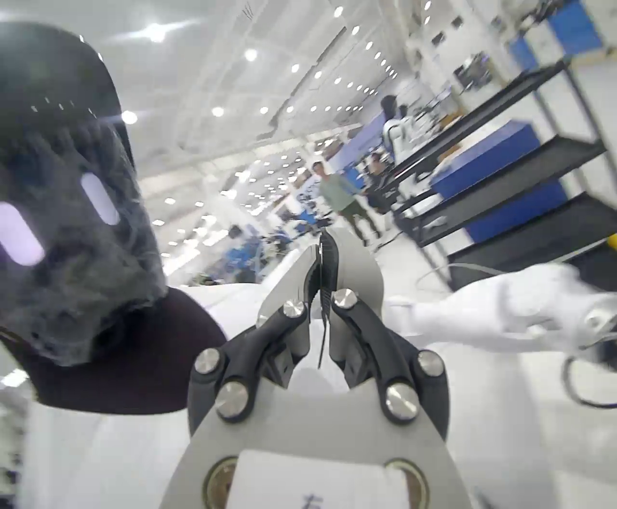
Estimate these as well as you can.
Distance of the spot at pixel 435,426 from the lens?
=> 2.3 inches.
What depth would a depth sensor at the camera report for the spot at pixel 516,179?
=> 43.5 inches.
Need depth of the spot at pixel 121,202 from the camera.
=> 6.6 inches.
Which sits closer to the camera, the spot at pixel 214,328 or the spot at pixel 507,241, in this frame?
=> The spot at pixel 214,328.
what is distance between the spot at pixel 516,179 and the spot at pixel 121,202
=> 58.2 inches.
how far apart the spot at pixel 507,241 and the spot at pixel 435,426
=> 64.9 inches.
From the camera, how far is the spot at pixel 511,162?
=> 55.0 inches.
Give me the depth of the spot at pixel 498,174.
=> 50.0 inches.
